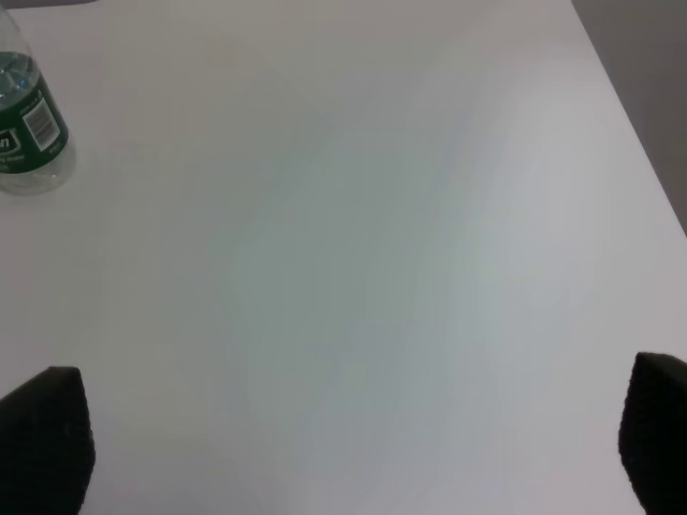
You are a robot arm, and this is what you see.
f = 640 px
- How far forward along the approach axis does the bottle at pixel (27, 119) sit relative to the gripper's fingertips (mm)? Roughly is fine. Answer in a sentence.
- In the pointing direction, the distance still to close between the jaws and the bottle at pixel (27, 119) is 285 mm.
- Before approaching the bottle at pixel (27, 119), how far must I move horizontally and vertically to be lined up (mm)? Roughly is fine. Answer in a sentence.
- The planar move that aligns the end effector with the bottle at pixel (27, 119) is 186 mm left and 5 mm up.
